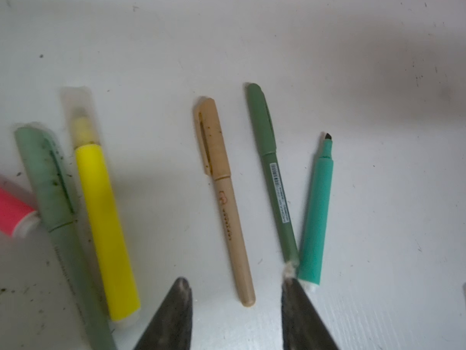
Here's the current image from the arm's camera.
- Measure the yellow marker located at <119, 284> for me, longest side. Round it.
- 0.14 m
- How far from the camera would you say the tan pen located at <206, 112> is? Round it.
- 0.19 m
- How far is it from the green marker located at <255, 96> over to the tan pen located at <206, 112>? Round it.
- 0.05 m
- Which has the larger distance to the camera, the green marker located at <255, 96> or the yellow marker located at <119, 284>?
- the green marker
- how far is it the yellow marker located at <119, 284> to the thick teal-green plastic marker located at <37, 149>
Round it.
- 0.09 m
